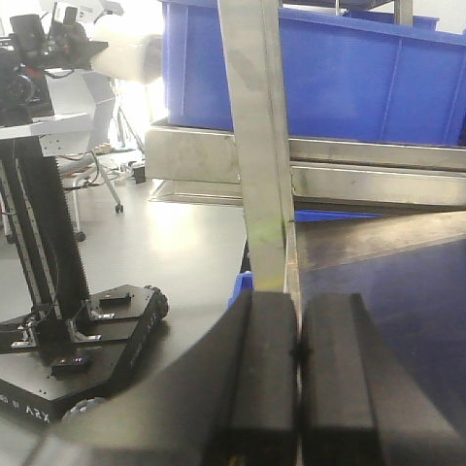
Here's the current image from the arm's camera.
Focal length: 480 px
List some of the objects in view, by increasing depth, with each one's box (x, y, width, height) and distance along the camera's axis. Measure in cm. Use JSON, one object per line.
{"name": "blue plastic bin", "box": [295, 210, 86, 12], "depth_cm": 62.1}
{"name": "blue box", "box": [228, 210, 154, 96], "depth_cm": 97.7}

